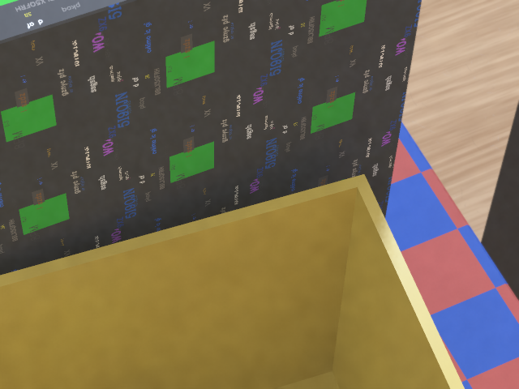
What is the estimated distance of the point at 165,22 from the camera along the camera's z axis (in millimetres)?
569

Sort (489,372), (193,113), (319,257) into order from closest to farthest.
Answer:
(193,113) → (319,257) → (489,372)

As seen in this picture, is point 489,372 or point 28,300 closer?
point 28,300

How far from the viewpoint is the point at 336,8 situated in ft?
1.993

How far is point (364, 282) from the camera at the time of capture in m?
0.694

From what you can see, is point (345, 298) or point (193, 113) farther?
point (345, 298)

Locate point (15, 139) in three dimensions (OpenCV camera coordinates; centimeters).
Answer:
(-9.1, -2.0, 58.6)

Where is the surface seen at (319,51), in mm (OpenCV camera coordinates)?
(24, -57, 625)

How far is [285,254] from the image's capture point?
27.14 inches

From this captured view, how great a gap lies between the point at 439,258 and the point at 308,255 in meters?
0.166

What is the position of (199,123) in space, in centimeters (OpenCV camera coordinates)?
(-2.4, -2.8, 62.9)

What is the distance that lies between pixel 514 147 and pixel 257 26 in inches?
31.82

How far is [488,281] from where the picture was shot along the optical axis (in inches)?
32.98

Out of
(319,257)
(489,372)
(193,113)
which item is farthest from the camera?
(489,372)

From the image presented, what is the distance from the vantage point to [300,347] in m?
0.768

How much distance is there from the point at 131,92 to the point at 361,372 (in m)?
0.216

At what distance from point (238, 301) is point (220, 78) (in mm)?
135

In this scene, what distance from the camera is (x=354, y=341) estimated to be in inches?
29.11

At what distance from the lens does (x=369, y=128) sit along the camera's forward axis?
27.07 inches

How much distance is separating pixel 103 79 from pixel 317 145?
0.131m

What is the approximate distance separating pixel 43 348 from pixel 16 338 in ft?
0.059

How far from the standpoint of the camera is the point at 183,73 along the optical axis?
0.598m
